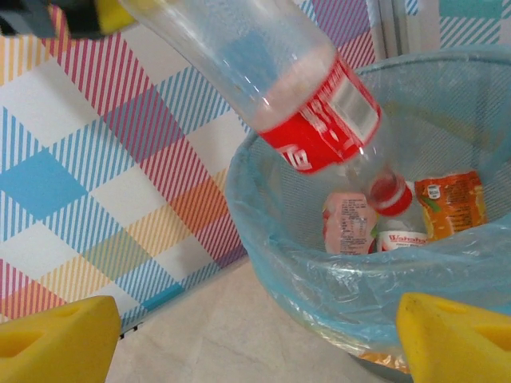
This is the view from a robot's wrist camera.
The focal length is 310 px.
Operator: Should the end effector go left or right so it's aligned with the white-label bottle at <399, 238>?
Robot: Right.
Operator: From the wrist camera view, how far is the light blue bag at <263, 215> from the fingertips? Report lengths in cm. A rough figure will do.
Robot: 14 centimeters.
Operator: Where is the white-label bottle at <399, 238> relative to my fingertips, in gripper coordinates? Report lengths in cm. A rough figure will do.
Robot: Right by 17 centimeters; down by 14 centimeters; forward by 24 centimeters.
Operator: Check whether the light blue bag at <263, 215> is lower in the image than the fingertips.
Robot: No.
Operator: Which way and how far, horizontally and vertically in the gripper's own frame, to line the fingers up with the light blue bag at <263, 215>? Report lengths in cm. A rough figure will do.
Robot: Right by 1 centimeter; down by 5 centimeters.
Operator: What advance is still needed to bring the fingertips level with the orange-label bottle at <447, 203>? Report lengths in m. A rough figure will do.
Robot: 0.22 meters.
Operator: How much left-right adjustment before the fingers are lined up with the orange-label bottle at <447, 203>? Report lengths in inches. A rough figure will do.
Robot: Right by 8 inches.
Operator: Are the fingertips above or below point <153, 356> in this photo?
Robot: In the photo, the fingertips are above point <153, 356>.
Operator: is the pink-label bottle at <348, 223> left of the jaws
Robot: No.
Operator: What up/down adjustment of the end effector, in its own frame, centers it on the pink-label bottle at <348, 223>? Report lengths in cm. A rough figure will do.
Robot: Down by 13 centimeters.
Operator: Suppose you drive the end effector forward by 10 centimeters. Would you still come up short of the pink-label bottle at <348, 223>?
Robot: Yes.
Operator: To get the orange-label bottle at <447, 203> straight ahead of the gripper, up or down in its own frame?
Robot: Down.
